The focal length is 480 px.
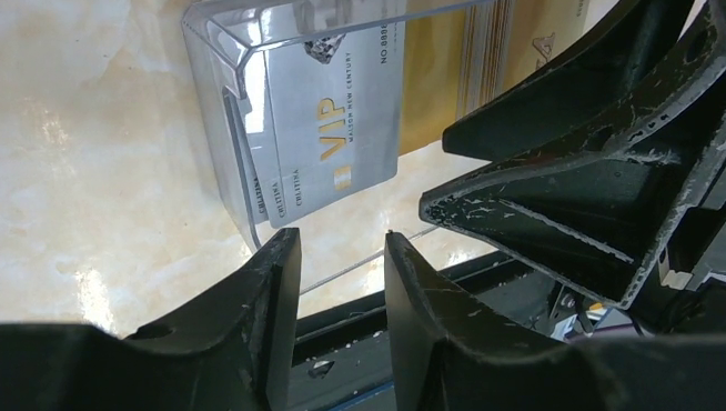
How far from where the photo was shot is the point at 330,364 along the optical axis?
1.074 feet

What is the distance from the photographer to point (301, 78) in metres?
0.172

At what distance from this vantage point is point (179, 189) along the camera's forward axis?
19.8 centimetres

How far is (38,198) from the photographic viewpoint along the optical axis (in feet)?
0.552

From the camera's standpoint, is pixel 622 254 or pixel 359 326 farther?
pixel 359 326

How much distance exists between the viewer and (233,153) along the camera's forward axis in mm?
178

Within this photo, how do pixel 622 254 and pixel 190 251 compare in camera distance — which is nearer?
pixel 622 254

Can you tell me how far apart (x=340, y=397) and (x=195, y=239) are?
0.193m

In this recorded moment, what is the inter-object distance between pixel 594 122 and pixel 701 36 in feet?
0.118

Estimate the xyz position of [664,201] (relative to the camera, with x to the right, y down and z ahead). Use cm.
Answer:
(8.7, -0.1, 14.3)

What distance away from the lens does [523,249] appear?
0.606 feet

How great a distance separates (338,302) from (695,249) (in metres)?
0.192

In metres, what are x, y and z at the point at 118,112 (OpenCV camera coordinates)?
(-0.089, -0.034, 0.168)

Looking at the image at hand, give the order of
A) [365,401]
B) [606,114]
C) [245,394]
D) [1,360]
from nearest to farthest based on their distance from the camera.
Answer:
[1,360] < [245,394] < [606,114] < [365,401]

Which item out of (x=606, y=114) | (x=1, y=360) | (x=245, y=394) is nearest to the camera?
(x=1, y=360)

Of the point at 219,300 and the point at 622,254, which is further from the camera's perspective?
the point at 622,254

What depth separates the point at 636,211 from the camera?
0.158 m

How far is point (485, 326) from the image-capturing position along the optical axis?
0.080m

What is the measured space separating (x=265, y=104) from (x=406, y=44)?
7.4cm

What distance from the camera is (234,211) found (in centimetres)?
20.8

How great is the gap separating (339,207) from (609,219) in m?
0.133

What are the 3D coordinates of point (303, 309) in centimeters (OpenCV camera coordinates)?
(-3.6, 6.1, 28.4)

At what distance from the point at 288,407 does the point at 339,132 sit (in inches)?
8.40
